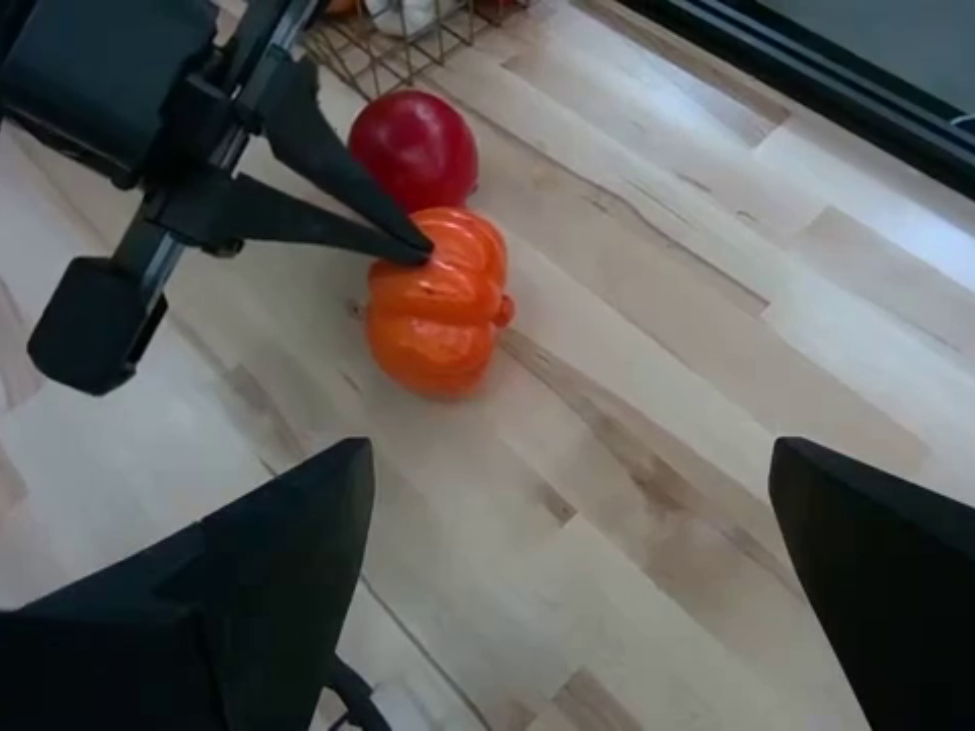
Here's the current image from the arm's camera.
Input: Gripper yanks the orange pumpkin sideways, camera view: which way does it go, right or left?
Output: right
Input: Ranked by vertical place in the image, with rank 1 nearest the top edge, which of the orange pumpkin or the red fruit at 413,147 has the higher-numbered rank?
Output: the orange pumpkin
